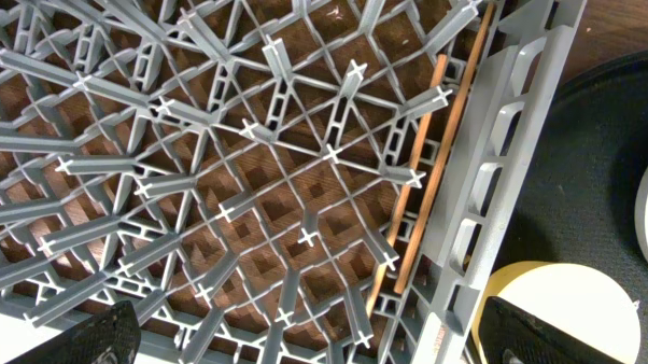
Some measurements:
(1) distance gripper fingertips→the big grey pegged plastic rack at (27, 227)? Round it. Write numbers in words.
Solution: thirty-four centimetres
